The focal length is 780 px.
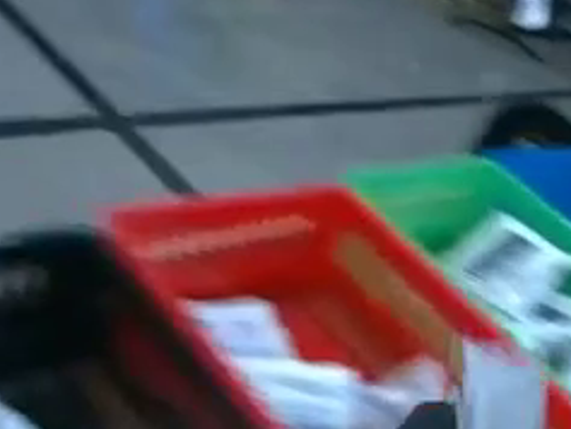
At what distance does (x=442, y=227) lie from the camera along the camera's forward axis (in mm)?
403

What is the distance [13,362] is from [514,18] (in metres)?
4.370

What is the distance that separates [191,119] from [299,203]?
212.9cm

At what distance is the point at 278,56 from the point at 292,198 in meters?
2.813

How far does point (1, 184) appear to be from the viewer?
185.2cm

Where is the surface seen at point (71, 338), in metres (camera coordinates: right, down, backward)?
(-0.069, 0.041, -0.263)

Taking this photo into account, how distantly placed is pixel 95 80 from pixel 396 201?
7.088ft

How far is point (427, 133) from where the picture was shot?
2944 millimetres

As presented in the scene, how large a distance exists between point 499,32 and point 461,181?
4.311 m

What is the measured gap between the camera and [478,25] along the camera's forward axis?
14.469 feet

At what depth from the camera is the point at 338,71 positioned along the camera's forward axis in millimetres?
3140

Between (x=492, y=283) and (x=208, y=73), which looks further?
(x=208, y=73)

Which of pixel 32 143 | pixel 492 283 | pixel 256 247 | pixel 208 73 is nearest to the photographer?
pixel 256 247

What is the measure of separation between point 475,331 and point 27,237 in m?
0.156

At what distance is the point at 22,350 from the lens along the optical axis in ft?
0.847

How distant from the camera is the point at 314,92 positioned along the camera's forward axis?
2.894 meters

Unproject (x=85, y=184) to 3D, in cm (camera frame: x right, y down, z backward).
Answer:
(-46.6, -6.5, -195.5)

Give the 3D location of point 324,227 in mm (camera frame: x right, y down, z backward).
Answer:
(17, 6, -329)

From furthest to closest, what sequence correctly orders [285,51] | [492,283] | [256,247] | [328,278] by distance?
[285,51], [492,283], [328,278], [256,247]

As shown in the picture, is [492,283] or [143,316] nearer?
[143,316]

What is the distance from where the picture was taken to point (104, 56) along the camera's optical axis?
8.429 ft

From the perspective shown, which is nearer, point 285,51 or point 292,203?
point 292,203

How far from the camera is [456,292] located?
291mm
